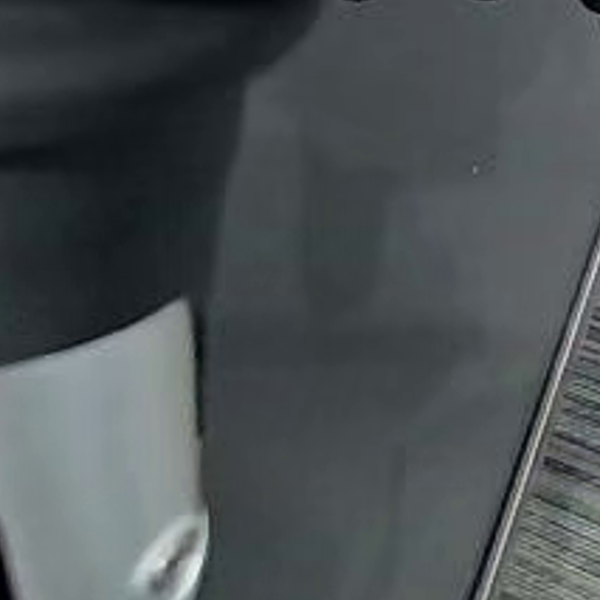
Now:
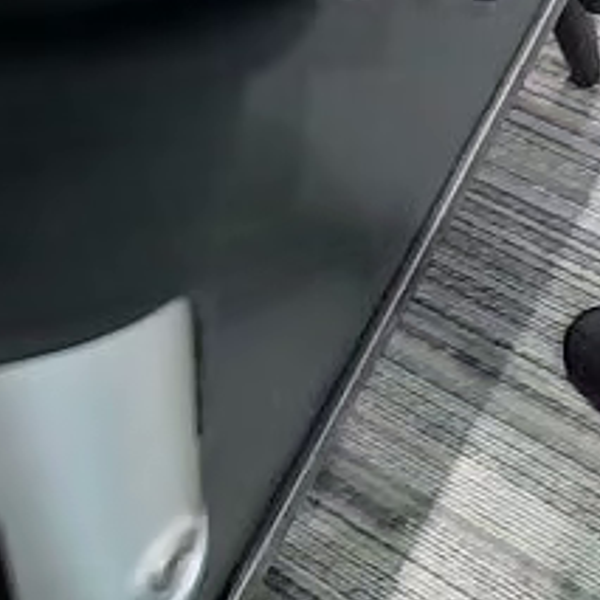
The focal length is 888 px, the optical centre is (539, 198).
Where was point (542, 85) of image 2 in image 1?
out of view
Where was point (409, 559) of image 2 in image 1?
out of view
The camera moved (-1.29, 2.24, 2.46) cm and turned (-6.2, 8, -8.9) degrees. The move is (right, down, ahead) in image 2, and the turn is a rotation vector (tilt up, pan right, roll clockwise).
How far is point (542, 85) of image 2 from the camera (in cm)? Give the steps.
In image 1: out of view, so can't triangulate
Depth by eye: about 66.5 cm
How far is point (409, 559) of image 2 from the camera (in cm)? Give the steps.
In image 1: out of view, so can't triangulate
Depth by eye: about 58.9 cm
